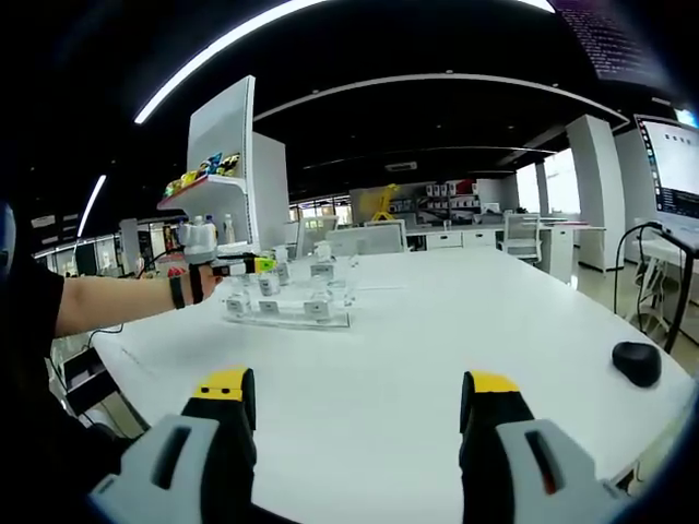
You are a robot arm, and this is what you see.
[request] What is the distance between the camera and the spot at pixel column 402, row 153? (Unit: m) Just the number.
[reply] 5.05
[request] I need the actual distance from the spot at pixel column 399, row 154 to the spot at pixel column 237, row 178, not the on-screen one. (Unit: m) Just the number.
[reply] 4.84
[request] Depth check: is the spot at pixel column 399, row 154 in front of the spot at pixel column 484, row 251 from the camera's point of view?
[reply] Nope
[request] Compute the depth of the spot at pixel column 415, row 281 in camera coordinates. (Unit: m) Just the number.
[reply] 0.67
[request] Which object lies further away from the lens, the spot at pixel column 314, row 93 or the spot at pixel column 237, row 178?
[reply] spot at pixel column 314, row 93
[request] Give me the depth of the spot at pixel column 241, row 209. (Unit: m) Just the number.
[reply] 1.22
